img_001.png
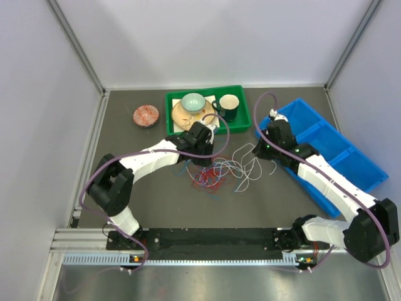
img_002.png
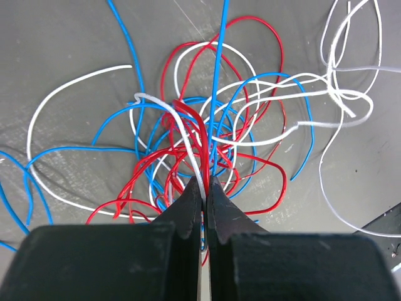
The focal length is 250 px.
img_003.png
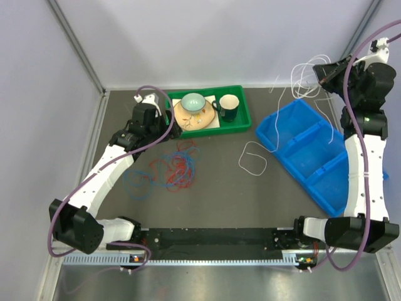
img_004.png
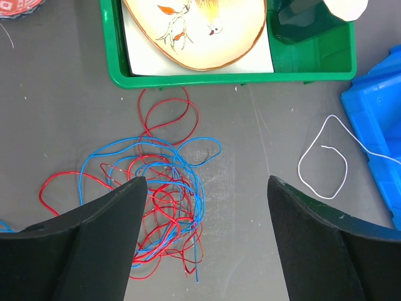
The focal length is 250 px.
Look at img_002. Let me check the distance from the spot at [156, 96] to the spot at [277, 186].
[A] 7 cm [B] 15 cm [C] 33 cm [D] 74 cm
B
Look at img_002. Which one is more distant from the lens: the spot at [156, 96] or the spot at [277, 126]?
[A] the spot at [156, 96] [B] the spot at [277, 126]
B
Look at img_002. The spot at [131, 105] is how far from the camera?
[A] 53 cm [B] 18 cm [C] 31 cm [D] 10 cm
B
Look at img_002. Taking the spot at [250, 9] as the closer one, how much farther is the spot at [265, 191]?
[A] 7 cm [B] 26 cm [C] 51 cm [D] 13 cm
A
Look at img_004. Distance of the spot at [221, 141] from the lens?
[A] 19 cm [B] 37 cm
B
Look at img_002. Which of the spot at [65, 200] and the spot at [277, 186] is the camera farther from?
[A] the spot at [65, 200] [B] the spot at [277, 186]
B
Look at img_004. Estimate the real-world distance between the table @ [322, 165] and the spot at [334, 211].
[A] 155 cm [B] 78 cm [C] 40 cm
C
